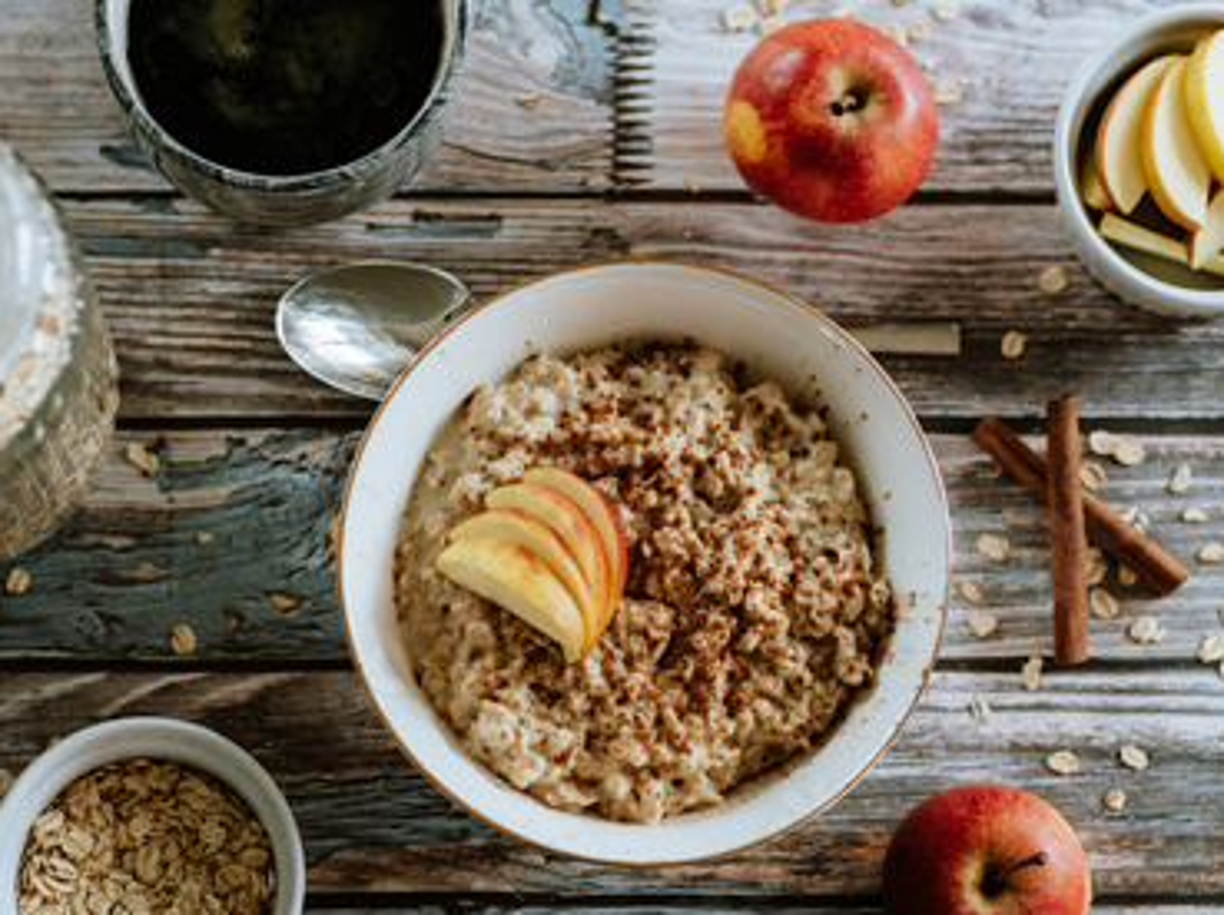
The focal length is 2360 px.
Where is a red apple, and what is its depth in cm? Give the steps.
Position in the image: (830, 121)
Endpoints: (731, 81), (930, 160)
Apparent size = √((930 - 731)² + (160 - 81)²) = 214 px
Actual size ≈ 6.9 cm
Depth = focal length · actual size / apparent size = 2360 · 6.9 / 214 = 76.1 cm
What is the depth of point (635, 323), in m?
0.756
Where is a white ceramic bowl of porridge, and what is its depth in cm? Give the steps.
Position in the image: (764, 356)
Endpoints: (353, 488), (943, 581)
Apparent size = √((943 - 353)² + (581 - 488)²) = 597 px
Actual size ≈ 18.6 cm
Depth = focal length · actual size / apparent size = 2360 · 18.6 / 597 = 73.5 cm
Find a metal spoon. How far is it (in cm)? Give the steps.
Position in the image: (366, 319)
Endpoints: (283, 346), (469, 293)
Apparent size = √((469 - 283)² + (346 - 293)²) = 193 px
Actual size ≈ 6.4 cm
Depth = focal length · actual size / apparent size = 2360 · 6.4 / 193 = 78.3 cm
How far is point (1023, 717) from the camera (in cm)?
79.0
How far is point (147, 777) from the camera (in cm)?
75.3
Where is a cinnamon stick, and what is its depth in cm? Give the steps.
Position in the image: (1066, 535)
Endpoints: (1063, 399), (1073, 664)
Apparent size = √((1073 - 1063)² + (664 - 399)²) = 265 px
Actual size ≈ 8.8 cm
Depth = focal length · actual size / apparent size = 2360 · 8.8 / 265 = 78.4 cm
